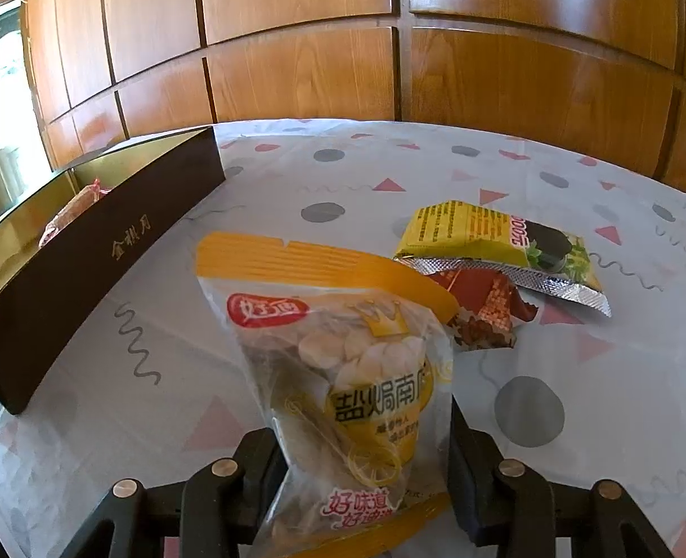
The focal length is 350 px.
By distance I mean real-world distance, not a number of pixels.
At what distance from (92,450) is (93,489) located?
1.9 cm

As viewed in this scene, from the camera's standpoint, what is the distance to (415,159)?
315 mm

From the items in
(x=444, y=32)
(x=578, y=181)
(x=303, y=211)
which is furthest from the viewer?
(x=444, y=32)

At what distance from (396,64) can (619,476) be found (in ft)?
1.665

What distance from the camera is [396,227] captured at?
0.221 m

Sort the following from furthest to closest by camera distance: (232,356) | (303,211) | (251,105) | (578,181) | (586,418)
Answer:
1. (251,105)
2. (578,181)
3. (303,211)
4. (232,356)
5. (586,418)

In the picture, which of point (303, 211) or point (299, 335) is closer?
point (299, 335)

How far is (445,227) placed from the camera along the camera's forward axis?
0.549 feet

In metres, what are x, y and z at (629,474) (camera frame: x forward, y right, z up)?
(0.079, 0.106, -0.070)

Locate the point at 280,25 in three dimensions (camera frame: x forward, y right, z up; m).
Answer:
(0.439, -0.106, 0.410)

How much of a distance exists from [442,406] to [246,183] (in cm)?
26.3

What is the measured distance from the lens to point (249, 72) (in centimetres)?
51.8

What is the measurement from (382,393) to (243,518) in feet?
0.140

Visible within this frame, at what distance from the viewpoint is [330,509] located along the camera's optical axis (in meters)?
0.064

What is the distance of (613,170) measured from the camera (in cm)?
31.3

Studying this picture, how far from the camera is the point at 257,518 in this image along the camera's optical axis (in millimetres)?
59

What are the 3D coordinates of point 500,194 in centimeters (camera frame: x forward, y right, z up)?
(25.5, 12.6, 7.1)

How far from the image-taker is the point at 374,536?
7.5 centimetres

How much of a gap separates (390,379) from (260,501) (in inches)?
1.62

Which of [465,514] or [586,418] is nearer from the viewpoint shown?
[465,514]

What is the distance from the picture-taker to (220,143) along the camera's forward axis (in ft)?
1.374

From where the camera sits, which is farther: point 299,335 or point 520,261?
point 520,261

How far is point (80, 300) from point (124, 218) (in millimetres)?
60
